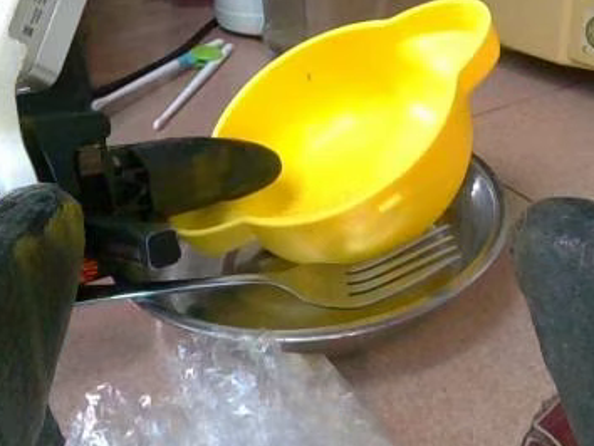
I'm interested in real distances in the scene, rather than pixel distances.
Q: How long would a straight line from the spot at (x=368, y=2) to the spot at (x=373, y=207) be? Roughly is fine. Don't use digits.
A: Twenty-three centimetres.
Q: how far away is the spot at (x=373, y=207) from the camera in this shot
Roughly is fine. Don't use digits.
A: Twenty-three centimetres.
Q: Guess how far the spot at (x=291, y=371) is from the lens. Roughly is fine. Don't use digits.
A: Eighteen centimetres.
Q: Give the depth of the spot at (x=381, y=88) relative to the camera. Roughly is fine. Don't use digits.
A: Thirty centimetres.
